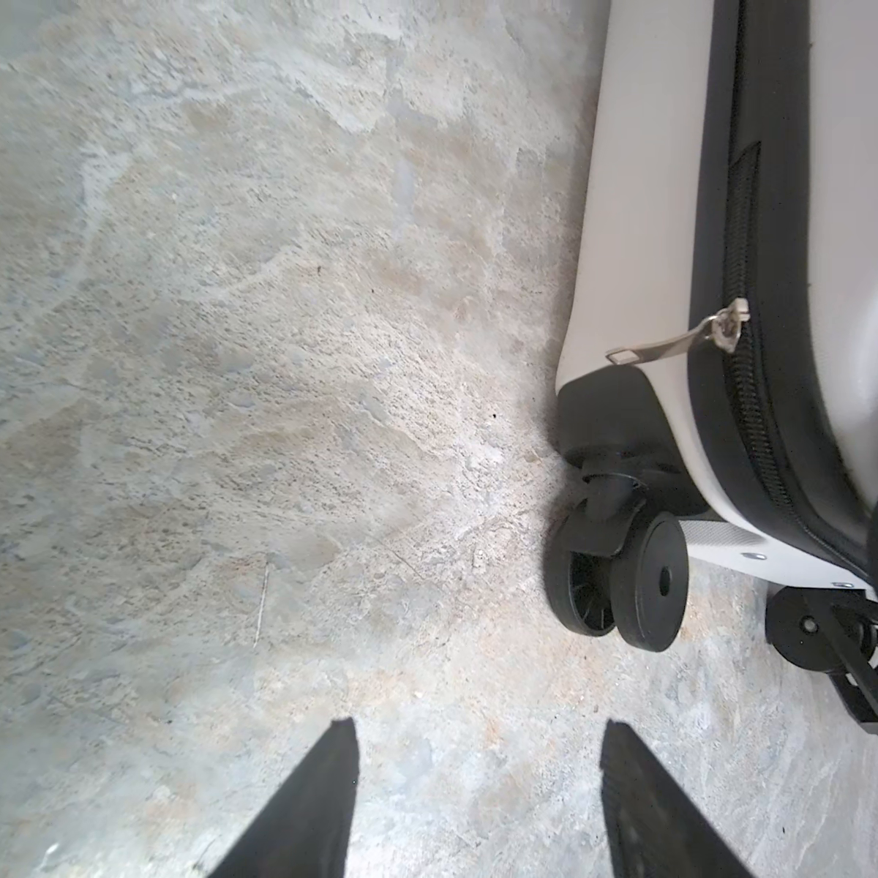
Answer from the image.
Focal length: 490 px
the low wheel near (647, 577) left-right relation to gripper = Right
tool tip to the low wheel near (647, 577) along axis = 10.1 centimeters
